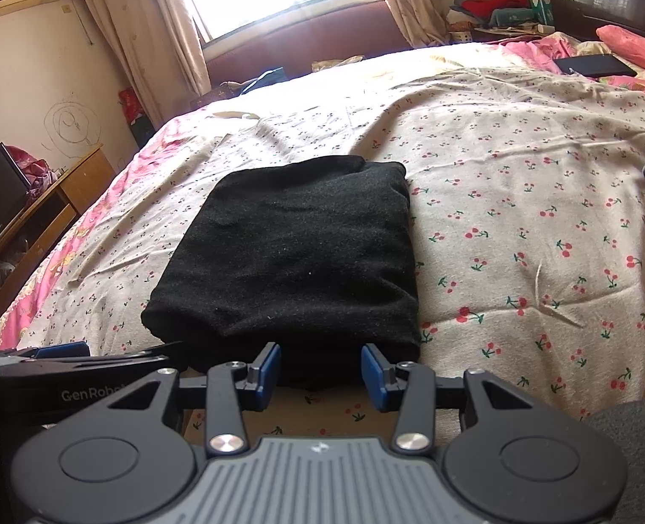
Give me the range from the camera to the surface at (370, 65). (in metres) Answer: Depth: 0.874m.
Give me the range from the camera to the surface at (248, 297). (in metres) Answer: Depth: 0.214m.
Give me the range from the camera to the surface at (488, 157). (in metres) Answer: Depth: 0.292m.
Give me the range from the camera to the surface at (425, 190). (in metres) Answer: Depth: 0.285m.
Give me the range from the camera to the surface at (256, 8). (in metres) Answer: Depth: 1.789m.
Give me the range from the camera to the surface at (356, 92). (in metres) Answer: Depth: 0.638m.
